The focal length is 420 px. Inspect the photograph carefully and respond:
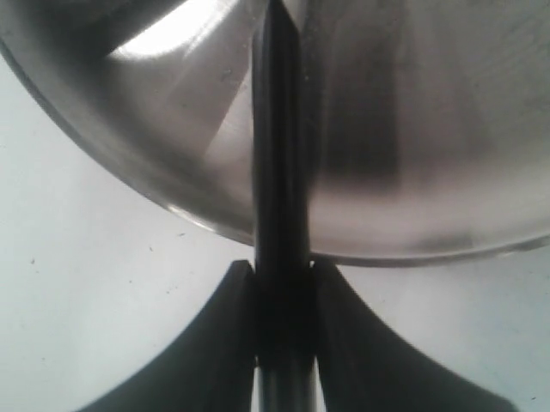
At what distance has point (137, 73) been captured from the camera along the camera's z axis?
134 millimetres

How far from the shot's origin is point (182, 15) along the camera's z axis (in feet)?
0.42

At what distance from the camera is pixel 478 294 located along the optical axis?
14.5 centimetres

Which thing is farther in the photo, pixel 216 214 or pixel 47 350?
pixel 47 350

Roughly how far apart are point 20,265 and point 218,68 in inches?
4.87

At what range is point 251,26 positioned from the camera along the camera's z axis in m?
0.13

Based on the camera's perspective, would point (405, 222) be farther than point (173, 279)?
No

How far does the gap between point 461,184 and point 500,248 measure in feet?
0.09

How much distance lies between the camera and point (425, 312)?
151 mm

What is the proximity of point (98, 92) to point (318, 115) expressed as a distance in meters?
0.07

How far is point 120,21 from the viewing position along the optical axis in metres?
0.13

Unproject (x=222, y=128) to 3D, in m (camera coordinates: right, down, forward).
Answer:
(-0.017, -0.019, 0.137)

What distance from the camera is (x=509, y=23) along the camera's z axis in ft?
0.41

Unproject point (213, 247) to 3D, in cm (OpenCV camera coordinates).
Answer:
(-2.3, 2.3, 16.1)

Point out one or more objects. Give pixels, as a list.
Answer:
- knife (280, 129)

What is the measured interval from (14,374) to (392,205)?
18.6cm

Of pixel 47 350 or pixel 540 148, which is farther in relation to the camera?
pixel 47 350

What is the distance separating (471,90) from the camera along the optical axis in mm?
129
